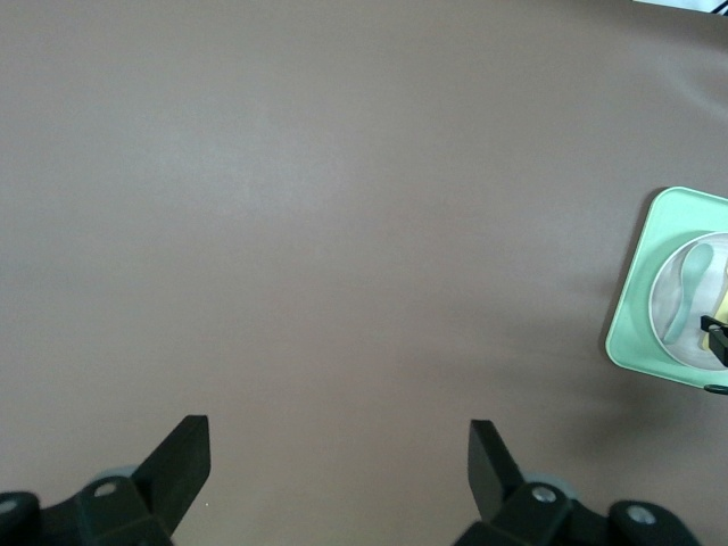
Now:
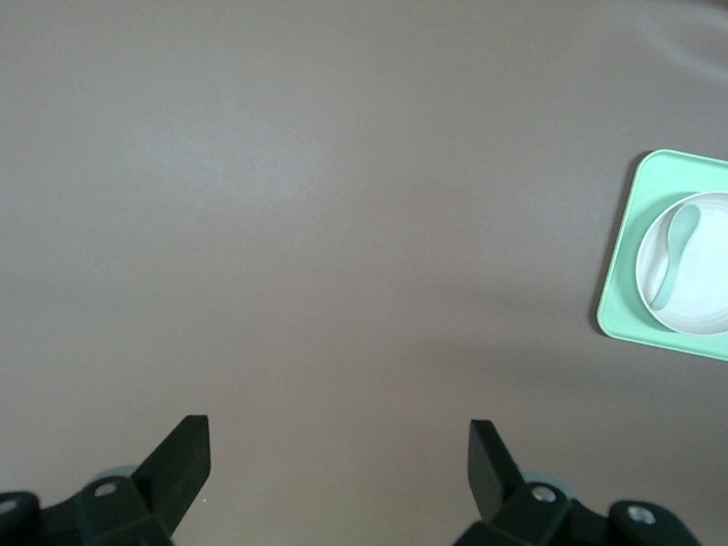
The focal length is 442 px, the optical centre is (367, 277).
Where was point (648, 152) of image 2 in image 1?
[664, 189]
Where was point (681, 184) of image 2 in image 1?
[696, 223]
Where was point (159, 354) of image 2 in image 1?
[173, 355]
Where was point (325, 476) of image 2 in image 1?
[328, 487]
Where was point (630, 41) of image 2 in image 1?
[652, 81]
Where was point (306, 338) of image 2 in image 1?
[319, 349]
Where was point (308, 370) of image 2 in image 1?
[319, 381]
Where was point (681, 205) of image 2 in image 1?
[696, 243]
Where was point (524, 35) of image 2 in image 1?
[550, 69]
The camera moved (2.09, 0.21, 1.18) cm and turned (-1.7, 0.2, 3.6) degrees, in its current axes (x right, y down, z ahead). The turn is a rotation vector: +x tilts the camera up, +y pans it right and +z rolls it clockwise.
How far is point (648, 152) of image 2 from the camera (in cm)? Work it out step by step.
In image 1: (664, 189)
Lens distortion: small
With the camera's turn undone = (664, 189) rotated by (1.7, -0.2, -3.6) degrees = (657, 157)
Parallax in x = 657 - 648 = 9 px, too small to triangulate
Estimated depth ≈ 59.8 cm
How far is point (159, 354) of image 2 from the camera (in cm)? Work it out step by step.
In image 1: (173, 355)
Lens distortion: small
With the camera's turn undone = (173, 355) rotated by (1.7, -0.2, -3.6) degrees = (177, 354)
Parallax in x = 177 - 159 = 18 px
Pixels from centre = 177 - 367 = -190 px
Depth = (focal length · move right - pixels from centre · move ahead) / parallax = (442 · 2.09 - (-190) · 1.18) / 18 = (923.78 - (-224.2)) / 18 = 1147.98 / 18 = 63.8 cm
